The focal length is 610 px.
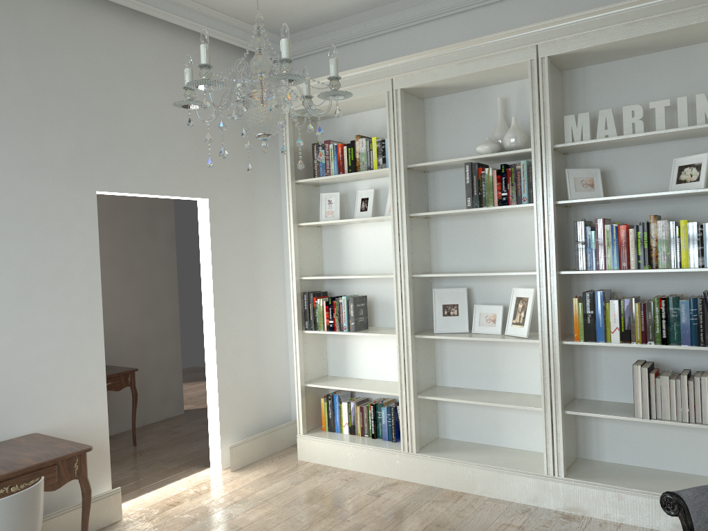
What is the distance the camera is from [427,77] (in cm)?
394

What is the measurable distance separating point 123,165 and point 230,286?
3.98ft

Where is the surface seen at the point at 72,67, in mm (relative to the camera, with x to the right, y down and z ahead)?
(-1673, -1176, 3641)

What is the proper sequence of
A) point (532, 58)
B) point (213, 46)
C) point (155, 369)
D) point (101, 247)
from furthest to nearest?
1. point (155, 369)
2. point (101, 247)
3. point (213, 46)
4. point (532, 58)

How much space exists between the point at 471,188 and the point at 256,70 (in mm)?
2067

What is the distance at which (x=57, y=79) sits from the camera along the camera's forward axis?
11.7 ft

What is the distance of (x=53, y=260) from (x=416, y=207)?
90.8 inches

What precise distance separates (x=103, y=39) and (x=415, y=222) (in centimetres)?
231

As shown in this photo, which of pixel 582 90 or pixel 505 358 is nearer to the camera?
pixel 582 90

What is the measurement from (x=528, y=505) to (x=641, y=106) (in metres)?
2.45

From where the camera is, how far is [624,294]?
3.68 metres

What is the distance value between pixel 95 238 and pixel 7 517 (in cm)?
186

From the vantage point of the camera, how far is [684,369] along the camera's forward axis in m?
3.38

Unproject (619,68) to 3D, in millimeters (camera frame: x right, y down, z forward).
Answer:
(1578, -1171, 3650)

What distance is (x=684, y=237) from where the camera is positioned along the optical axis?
323cm

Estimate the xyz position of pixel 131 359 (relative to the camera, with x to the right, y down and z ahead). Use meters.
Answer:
(-2.10, 0.89, 5.79)

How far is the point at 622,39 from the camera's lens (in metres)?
3.29

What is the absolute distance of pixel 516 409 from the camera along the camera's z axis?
4087mm

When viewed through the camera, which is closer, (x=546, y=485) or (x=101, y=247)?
(x=546, y=485)

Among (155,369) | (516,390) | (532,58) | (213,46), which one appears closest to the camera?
(532,58)

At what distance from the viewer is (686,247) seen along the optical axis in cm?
323

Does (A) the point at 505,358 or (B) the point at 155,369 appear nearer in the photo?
(A) the point at 505,358

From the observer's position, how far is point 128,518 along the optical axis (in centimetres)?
373
